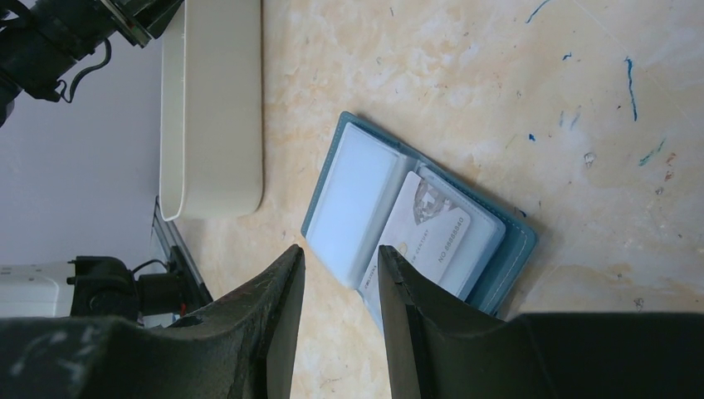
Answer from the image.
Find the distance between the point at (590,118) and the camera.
6 in
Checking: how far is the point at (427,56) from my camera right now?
8 in
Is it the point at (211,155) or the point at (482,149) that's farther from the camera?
the point at (211,155)
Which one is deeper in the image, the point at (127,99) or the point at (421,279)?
the point at (127,99)
